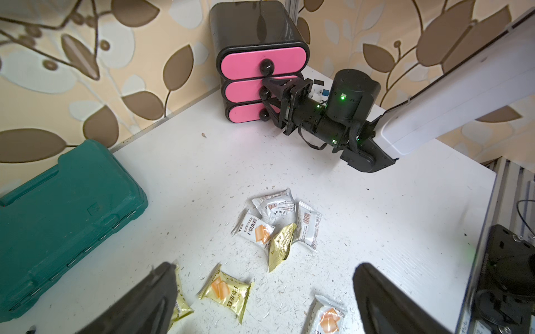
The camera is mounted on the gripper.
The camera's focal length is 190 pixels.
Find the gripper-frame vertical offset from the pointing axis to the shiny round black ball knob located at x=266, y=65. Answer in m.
up: 0.088 meters

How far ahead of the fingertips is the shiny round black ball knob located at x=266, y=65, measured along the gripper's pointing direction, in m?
0.366 meters

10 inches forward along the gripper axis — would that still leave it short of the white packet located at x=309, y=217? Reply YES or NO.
NO

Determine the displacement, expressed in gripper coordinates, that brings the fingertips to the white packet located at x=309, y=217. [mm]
right: 84 millimeters, down: 160 millimeters and forward: 220 millimeters

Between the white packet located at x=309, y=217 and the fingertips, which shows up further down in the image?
the fingertips

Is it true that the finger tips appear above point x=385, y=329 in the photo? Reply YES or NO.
YES

